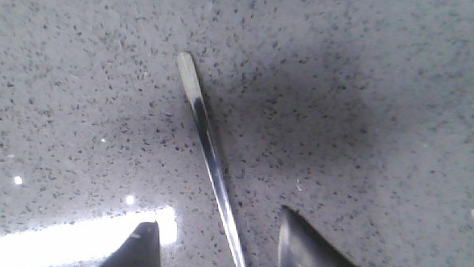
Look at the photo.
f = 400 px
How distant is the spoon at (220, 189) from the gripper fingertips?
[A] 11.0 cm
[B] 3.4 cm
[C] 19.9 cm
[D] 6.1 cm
[A]

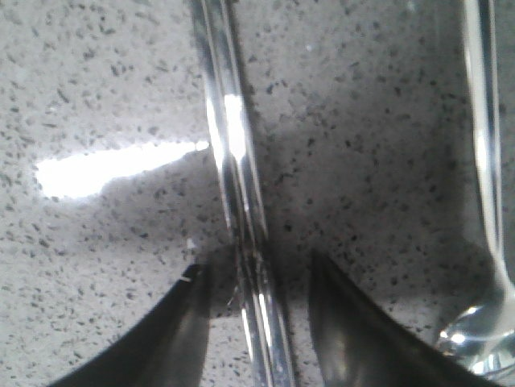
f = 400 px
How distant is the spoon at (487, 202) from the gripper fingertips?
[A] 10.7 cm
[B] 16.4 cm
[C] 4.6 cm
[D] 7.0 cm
[D]

